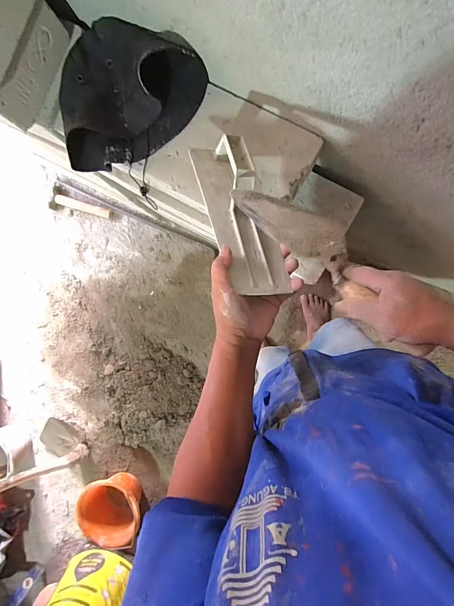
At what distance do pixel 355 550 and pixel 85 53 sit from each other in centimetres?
76.8

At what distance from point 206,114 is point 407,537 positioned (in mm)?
628

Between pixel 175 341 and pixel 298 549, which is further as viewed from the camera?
pixel 175 341

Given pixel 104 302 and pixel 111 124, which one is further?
pixel 104 302

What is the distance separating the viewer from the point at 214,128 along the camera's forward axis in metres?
0.565

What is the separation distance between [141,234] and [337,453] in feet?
4.021

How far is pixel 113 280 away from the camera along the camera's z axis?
1347mm

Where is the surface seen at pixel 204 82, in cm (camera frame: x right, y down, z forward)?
(-4.0, -39.9, 56.6)

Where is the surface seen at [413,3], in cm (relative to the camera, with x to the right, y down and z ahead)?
(16.4, -26.4, 27.5)

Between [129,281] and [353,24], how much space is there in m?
1.170

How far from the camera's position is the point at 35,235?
1615mm

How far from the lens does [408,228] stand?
735mm

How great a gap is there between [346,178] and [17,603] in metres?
1.998

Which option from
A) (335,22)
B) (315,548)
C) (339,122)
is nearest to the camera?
(315,548)

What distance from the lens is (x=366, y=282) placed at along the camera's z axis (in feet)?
1.197

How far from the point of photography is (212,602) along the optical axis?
202mm

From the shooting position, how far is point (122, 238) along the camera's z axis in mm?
1328

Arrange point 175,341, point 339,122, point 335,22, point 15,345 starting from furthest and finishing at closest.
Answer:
point 15,345 > point 175,341 > point 339,122 > point 335,22

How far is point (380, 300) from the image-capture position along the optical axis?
0.356 meters

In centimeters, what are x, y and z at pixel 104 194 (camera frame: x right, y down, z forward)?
(-52.1, -46.3, 133.3)

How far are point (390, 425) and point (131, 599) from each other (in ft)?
0.866

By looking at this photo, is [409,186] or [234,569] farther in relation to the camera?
[409,186]

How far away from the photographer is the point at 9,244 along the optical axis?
5.145ft
